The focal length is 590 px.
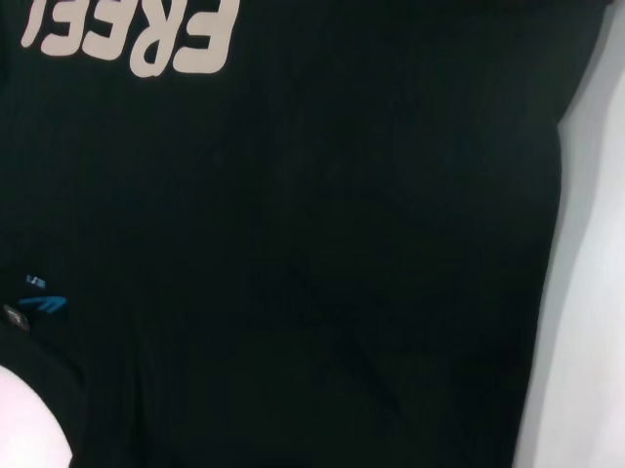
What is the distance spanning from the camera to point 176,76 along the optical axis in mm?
316

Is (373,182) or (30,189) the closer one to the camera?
(373,182)

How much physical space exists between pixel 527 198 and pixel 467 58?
0.063 m

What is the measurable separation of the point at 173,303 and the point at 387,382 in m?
0.117

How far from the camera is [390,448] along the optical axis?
22.7 centimetres

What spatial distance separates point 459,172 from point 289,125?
85mm

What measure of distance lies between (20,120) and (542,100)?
310mm

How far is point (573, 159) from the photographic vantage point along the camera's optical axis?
0.212m

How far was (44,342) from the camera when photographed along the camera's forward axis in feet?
1.066

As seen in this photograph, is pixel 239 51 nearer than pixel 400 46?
No

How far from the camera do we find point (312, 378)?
247 mm

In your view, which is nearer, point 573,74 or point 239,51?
point 573,74

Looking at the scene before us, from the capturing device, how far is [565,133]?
215 mm

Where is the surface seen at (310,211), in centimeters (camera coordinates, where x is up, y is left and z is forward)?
(1.1, 0.4, 26.1)

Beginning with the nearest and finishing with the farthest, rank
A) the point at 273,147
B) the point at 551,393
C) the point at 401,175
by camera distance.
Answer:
the point at 551,393 < the point at 401,175 < the point at 273,147

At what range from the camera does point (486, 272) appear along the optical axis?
219 mm

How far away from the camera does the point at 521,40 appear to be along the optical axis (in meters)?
0.229

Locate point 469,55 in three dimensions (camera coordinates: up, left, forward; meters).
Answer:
(0.072, -0.060, 0.237)

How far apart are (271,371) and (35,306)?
16.0 centimetres

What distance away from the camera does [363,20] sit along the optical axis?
26.5 centimetres

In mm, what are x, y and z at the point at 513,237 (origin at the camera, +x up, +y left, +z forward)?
(0, -71, 217)

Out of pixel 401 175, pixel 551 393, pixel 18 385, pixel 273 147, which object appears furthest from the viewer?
pixel 18 385

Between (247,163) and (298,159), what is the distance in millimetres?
28
